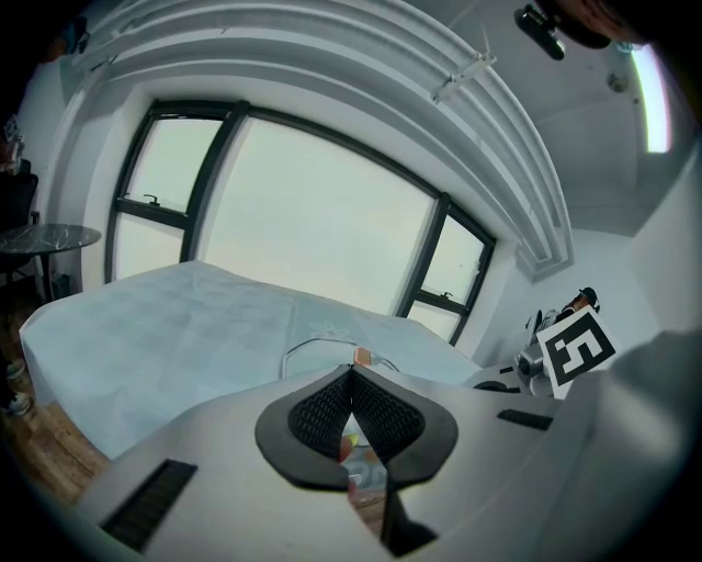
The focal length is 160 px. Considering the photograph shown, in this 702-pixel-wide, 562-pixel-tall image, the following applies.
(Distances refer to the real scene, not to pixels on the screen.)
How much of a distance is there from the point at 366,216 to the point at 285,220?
1.937 ft

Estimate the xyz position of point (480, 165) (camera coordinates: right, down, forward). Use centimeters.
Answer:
(101.4, -90.9, 91.9)

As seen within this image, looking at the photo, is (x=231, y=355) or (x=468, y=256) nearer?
(x=231, y=355)

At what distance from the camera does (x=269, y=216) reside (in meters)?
1.030

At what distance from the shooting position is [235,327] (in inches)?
14.31

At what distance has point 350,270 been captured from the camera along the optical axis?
1.259 meters

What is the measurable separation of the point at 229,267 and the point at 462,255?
2041 millimetres

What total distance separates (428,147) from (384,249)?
79.3cm

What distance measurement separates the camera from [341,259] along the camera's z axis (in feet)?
4.018

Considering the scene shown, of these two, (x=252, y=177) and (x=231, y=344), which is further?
(x=252, y=177)

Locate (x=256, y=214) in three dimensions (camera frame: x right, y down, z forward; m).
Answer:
(-0.643, -0.468, 1.005)

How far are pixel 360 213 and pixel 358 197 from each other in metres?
0.125

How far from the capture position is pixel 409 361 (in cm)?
50.8

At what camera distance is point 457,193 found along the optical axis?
1.125 m

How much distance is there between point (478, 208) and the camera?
114.4 cm

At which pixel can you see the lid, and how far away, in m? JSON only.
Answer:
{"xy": [329, 349], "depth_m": 0.438}

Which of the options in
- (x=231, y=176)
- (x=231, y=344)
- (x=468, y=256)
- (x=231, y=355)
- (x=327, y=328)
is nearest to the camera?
(x=231, y=355)

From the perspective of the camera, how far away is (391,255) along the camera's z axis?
4.319 ft
